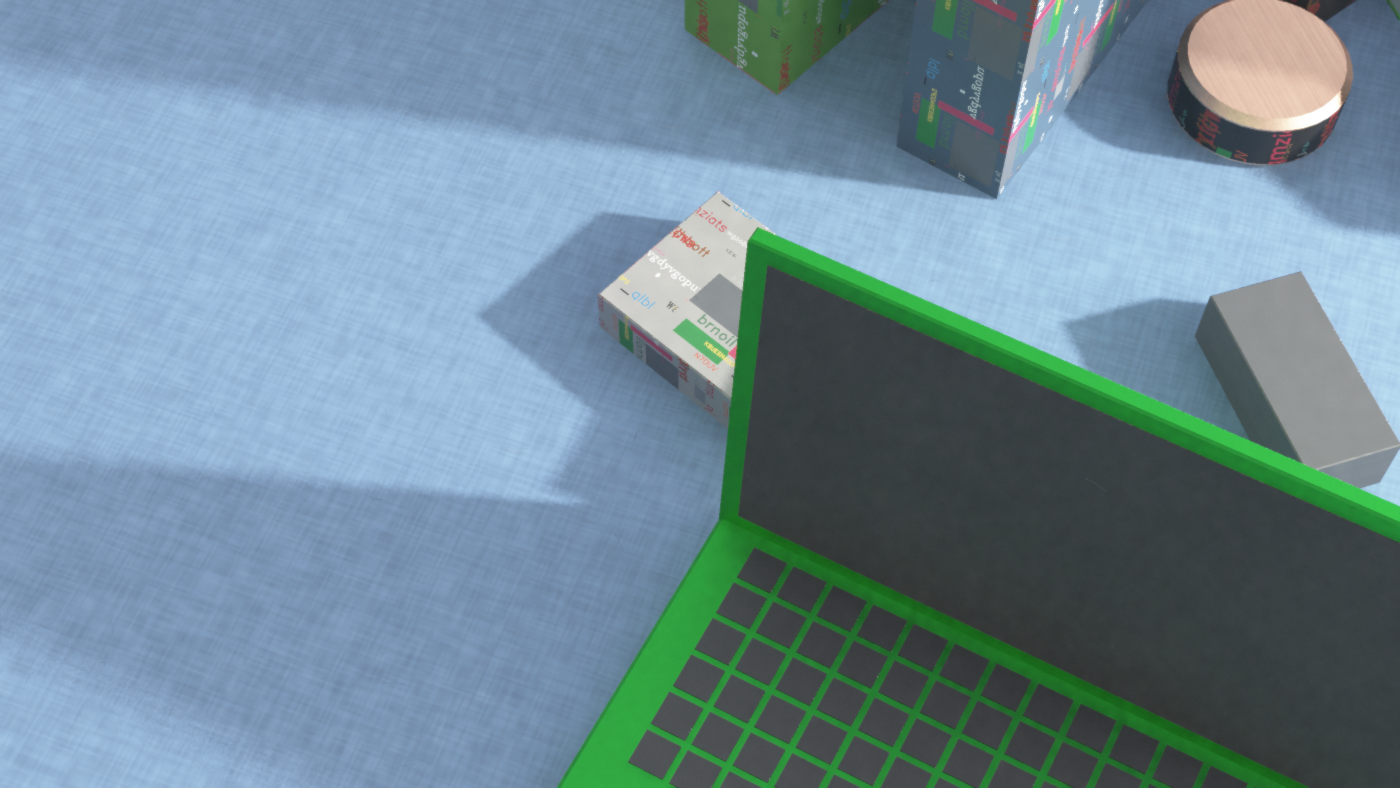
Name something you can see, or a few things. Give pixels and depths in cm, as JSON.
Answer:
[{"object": "block", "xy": [1295, 380], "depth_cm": 90.3}]

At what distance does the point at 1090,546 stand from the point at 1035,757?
0.108m

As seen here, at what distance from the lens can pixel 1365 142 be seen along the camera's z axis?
101.7 centimetres

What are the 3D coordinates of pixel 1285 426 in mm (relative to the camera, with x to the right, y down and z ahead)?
(255, 14, 891)

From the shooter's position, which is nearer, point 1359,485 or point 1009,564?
point 1009,564

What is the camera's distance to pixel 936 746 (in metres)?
0.836

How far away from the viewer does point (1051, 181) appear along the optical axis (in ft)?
3.293

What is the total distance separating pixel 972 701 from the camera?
0.847 metres

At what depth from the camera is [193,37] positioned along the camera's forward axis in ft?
3.445

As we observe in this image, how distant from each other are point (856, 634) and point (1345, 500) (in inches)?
9.44

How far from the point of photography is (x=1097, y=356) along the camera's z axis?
95.1 centimetres

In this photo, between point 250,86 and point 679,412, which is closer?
point 679,412

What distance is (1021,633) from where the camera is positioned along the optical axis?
0.841 meters

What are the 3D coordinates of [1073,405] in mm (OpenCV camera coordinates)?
(131, 4, 720)

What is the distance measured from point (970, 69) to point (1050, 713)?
0.296 metres

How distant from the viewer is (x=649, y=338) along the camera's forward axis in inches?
36.40

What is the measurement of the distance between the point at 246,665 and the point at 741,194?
328 millimetres

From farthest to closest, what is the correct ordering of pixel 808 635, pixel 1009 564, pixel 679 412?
pixel 679 412 → pixel 808 635 → pixel 1009 564
